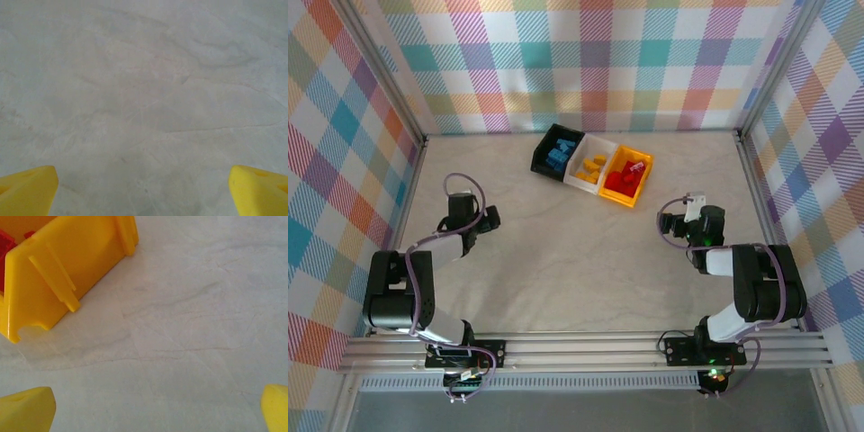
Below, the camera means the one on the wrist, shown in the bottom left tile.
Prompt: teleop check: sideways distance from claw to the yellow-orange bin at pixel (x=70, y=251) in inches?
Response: 2.8 inches left, more or less.

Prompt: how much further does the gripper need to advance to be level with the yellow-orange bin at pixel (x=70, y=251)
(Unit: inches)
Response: 4.3 inches more.

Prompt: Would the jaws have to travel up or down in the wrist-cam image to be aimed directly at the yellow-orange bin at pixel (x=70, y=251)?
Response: Up in the wrist-cam view.

